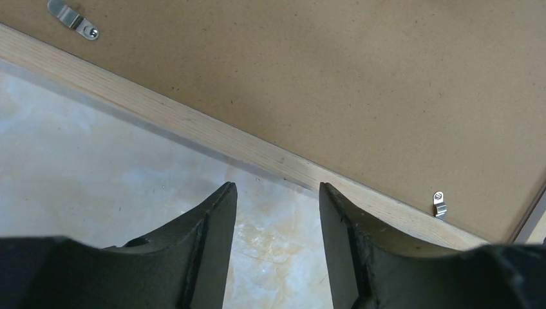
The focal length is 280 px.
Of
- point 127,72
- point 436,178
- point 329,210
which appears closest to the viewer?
point 329,210

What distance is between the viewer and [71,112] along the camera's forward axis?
0.488ft

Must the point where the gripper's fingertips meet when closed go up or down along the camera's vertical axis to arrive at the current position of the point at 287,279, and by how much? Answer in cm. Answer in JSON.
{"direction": "down", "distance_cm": 7.0}

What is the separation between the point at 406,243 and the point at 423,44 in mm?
147

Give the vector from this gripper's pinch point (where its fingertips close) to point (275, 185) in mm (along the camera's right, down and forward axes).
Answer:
(-2, 1, 32)

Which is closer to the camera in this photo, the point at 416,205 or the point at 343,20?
the point at 343,20

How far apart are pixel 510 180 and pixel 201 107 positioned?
0.757 feet

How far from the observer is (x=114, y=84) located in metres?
0.144

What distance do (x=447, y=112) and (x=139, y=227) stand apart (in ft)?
0.694

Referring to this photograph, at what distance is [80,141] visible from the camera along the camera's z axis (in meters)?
0.153

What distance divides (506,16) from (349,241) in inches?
7.73

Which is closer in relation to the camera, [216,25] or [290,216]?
[216,25]

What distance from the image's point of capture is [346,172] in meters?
0.179

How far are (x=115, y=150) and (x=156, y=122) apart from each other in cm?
3.1

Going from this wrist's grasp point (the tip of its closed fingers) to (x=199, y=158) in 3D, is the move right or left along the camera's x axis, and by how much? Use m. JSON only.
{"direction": "left", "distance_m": 0.047}

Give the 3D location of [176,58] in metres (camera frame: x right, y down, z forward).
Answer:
(-0.054, -0.052, 0.148)

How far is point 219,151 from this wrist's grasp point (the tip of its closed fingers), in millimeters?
45

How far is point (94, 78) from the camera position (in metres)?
0.142

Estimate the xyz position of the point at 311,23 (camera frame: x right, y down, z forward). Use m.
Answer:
(0.019, -0.074, 0.157)

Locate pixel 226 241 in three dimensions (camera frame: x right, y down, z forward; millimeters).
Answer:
(-23, 38, 122)

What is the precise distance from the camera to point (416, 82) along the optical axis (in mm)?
175

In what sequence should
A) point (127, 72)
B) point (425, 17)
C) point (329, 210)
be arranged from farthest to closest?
1. point (425, 17)
2. point (127, 72)
3. point (329, 210)

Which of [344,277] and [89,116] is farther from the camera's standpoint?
[89,116]

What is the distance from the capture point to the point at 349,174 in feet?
0.589

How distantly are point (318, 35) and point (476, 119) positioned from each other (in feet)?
0.415

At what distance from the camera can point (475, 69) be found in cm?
18.2

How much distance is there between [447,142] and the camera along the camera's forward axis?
0.622ft
